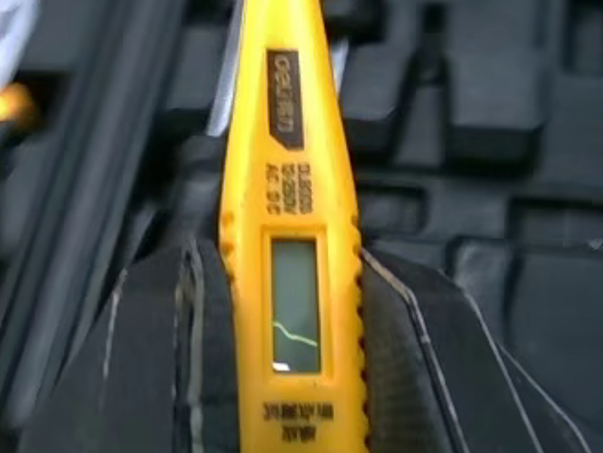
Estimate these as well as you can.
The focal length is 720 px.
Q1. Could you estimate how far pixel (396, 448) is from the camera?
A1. around 70 millimetres

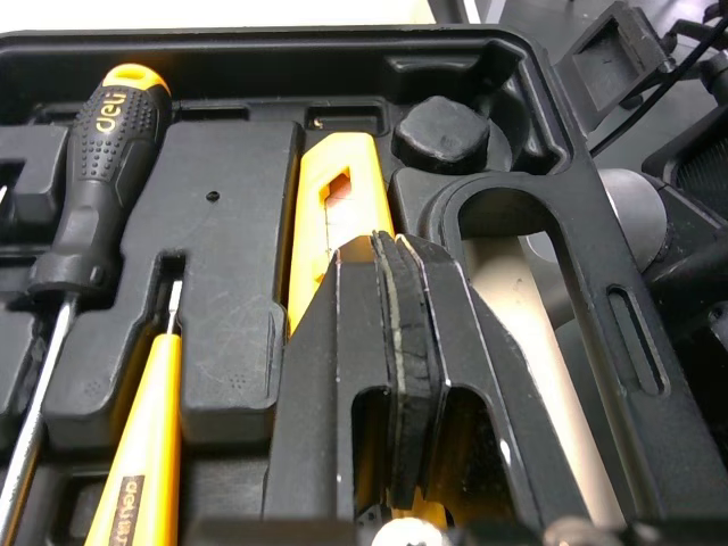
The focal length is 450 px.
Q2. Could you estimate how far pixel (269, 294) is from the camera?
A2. around 109 millimetres

